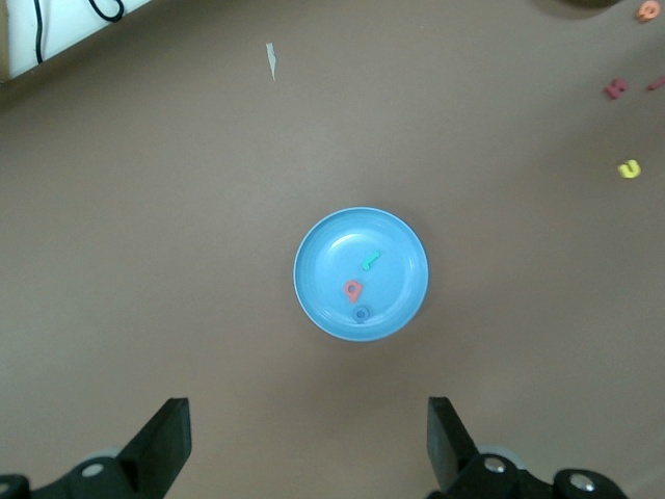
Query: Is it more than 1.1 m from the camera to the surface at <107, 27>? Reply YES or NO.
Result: NO
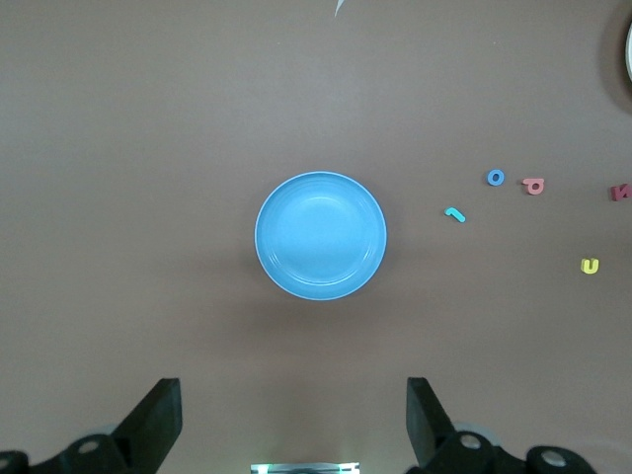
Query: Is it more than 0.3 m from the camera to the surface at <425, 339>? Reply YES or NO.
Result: YES
